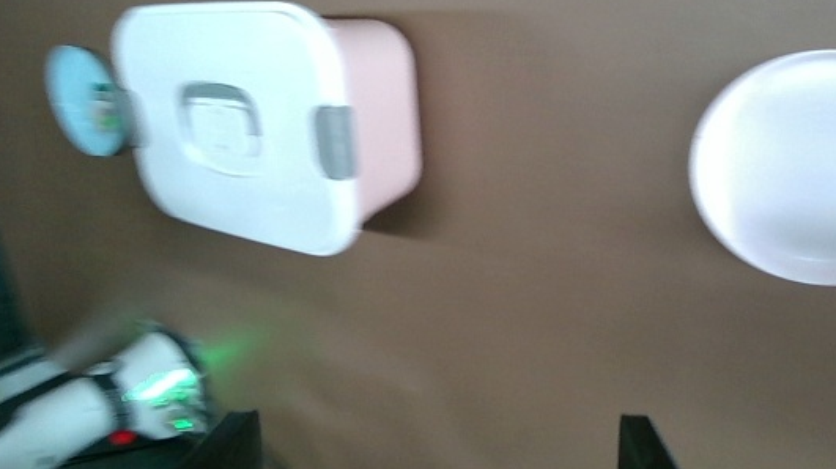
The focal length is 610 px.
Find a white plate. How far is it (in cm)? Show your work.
Pixel: (835, 164)
Endpoints: (834, 51), (834, 284)
Span in pixels = 284 - 51 = 233 px
Physical span ≈ 18.0 cm
Distance = focal length × physical span / span in pixels = 610 × 18.0 / 233 = 47.1 cm
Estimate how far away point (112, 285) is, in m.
1.22
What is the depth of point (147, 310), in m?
1.17
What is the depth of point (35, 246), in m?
1.37
